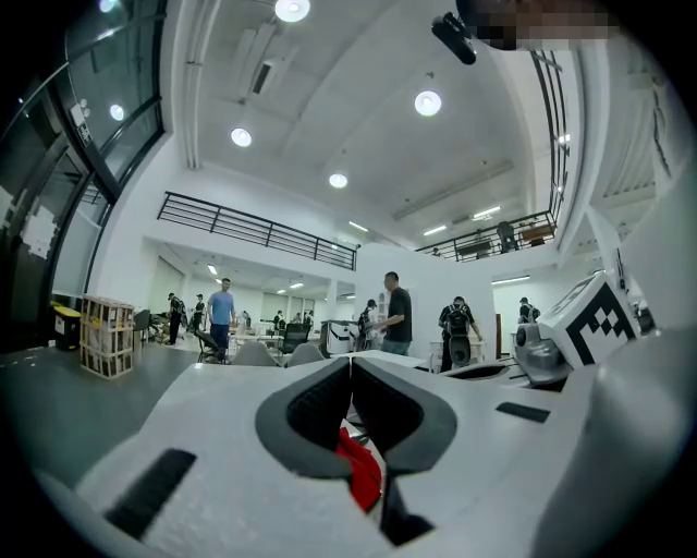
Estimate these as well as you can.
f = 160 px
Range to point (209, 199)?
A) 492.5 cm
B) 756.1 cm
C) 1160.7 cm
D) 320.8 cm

D) 320.8 cm

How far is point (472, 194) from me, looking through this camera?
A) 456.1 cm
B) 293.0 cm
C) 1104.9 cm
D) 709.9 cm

A) 456.1 cm

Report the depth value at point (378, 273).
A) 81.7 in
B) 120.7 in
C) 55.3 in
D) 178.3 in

D) 178.3 in

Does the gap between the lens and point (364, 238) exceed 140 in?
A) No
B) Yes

B) Yes

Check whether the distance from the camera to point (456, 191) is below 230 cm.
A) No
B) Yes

A) No

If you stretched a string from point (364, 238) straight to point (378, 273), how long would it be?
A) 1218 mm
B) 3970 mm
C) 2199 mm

C) 2199 mm

